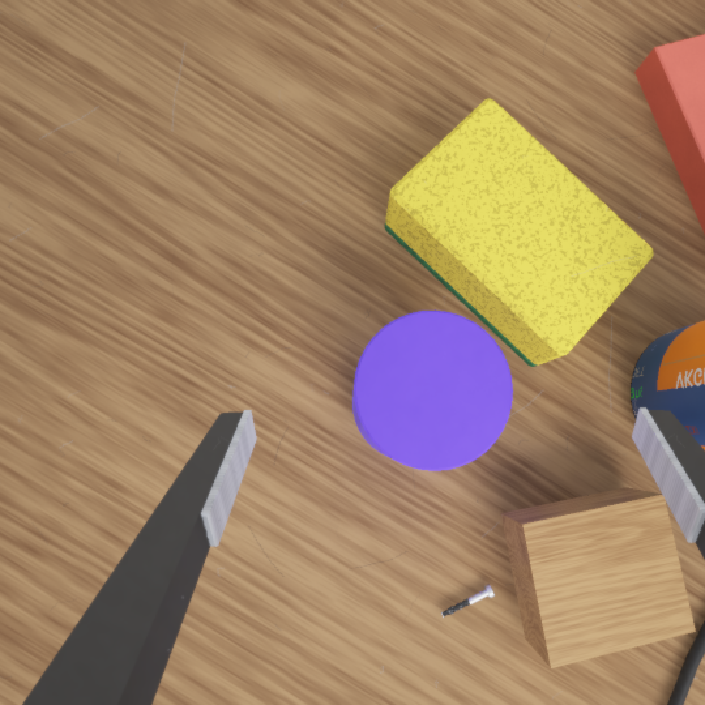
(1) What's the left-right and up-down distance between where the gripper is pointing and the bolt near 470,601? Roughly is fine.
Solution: 0.02 m right, then 0.11 m down.
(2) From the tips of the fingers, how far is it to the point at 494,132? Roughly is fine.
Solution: Approx. 0.14 m.
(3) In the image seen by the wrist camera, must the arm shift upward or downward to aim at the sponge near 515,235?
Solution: Up.
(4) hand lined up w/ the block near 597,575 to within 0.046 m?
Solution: Nope.
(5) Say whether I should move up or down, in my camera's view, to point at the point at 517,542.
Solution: Down.
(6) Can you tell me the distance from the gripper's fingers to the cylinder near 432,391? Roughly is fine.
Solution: Approx. 0.02 m.
